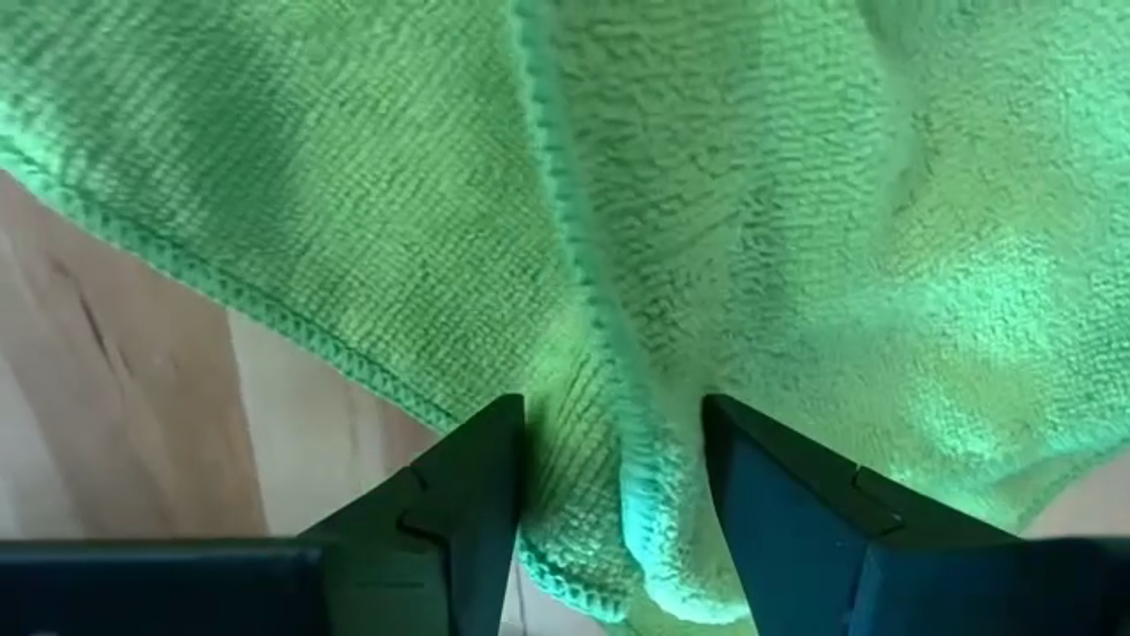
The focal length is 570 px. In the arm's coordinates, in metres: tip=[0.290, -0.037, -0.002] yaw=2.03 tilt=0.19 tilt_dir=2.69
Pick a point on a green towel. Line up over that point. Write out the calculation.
Green towel: at (613, 205)
Going straight down, the gripper lands at: (622, 422)
Gap right in the image ≈ -0.002 m
Gap up in the image ≈ 0.040 m
Image right, in the arm's axes = (cos(yaw), sin(yaw)) = (cos(2.03), sin(2.03)) = (-0.443, 0.896)
Image up, in the arm's axes = (-sin(yaw), cos(yaw)) = (-0.896, -0.443)
Move = gap right × image right + gap up × image up = -0.002 × (-0.443, 0.896) + 0.040 × (-0.896, -0.443) = (-0.035, -0.020) m
Goal = tip + move = (0.290, -0.037) + (-0.035, -0.020) = (0.255, -0.057) m
Distance to move = √((-0.035)² + (-0.020)²) = 0.040 m
Already lined up (within 0.02 m)? 0.040 ≥ 0.02, so no
